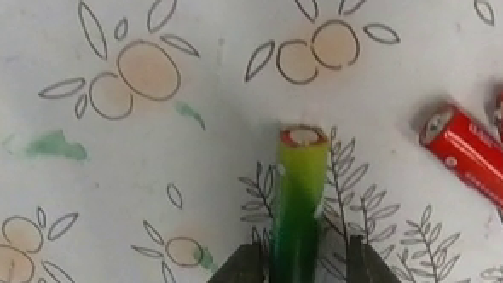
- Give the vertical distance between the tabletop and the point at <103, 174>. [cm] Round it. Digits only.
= 0
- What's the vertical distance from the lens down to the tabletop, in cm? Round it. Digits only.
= 12
